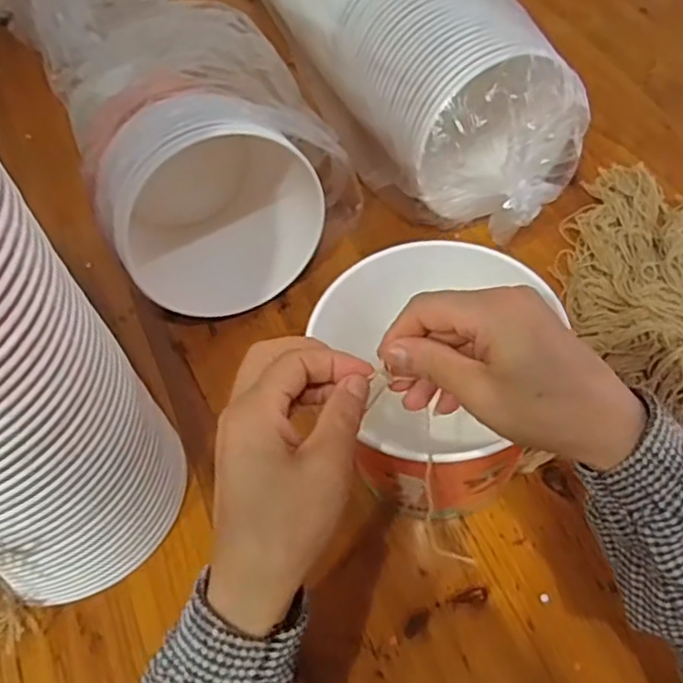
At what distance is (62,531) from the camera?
408 millimetres

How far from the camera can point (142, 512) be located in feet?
1.538

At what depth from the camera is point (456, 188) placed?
1.827 ft

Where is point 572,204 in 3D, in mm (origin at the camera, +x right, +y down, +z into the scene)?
(234, -138, 630)

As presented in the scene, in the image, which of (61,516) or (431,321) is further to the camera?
(61,516)

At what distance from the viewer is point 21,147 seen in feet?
2.577

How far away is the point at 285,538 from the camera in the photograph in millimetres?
268

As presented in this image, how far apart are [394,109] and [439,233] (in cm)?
12.5

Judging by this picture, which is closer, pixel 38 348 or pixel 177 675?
pixel 177 675

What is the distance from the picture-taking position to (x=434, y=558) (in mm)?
448

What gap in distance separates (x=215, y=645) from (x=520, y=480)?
27.4 cm

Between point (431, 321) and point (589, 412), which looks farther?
point (431, 321)

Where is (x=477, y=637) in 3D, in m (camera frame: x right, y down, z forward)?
(0.091, 0.196, 0.413)

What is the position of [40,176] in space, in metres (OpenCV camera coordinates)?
(-0.327, -0.182, 0.769)

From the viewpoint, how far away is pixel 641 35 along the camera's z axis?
2.576ft

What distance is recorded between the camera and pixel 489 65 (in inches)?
19.97

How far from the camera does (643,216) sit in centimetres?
58.5

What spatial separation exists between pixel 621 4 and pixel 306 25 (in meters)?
0.458

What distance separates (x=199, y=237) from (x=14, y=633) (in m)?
0.349

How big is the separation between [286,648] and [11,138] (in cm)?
72.6

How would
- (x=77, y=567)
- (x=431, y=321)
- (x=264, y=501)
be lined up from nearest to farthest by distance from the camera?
(x=264, y=501)
(x=431, y=321)
(x=77, y=567)

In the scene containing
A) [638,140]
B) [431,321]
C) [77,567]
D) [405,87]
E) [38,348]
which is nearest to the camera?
[431,321]

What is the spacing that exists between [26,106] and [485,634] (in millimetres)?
772
